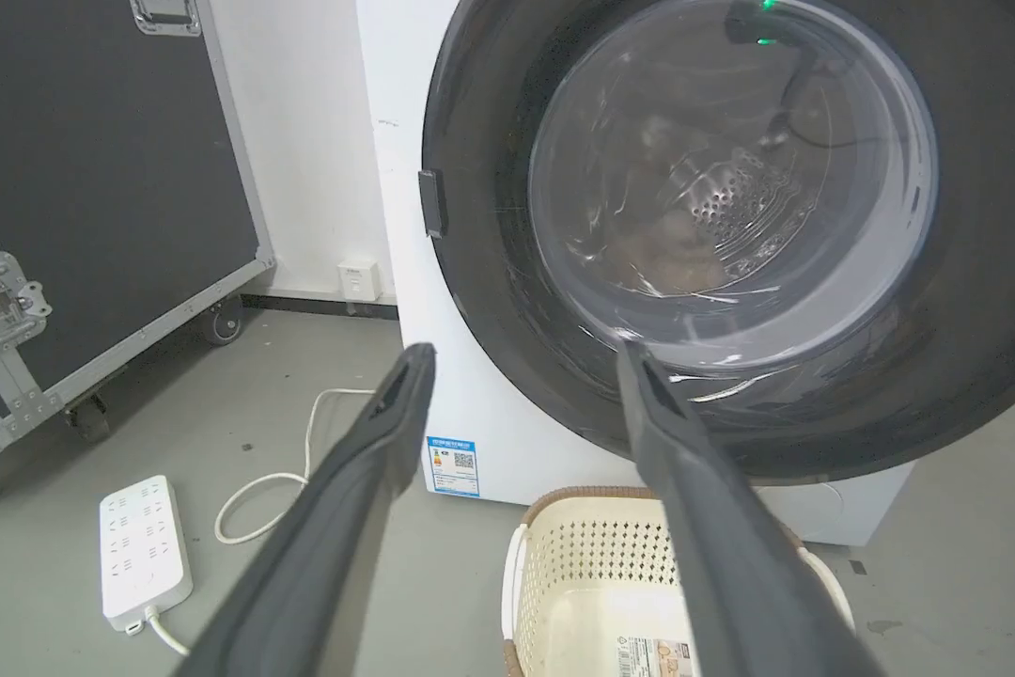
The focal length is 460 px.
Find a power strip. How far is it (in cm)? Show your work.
Position in the image: (143, 556)
Edges: (101, 564), (183, 546)
Span in pixels = √((183 − 101)² + (564 − 546)²) = 84 px
Physical span ≈ 11.0 cm
Distance = focal length × physical span ÷ span in pixels = 460 × 11.0 ÷ 84 = 60.2 cm
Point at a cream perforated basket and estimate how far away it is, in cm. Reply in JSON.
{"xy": [590, 593], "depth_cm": 57.9}
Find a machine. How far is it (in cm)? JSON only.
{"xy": [794, 189], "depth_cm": 43.2}
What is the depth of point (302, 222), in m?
1.159
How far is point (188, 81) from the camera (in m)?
0.897
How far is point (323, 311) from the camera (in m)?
1.280
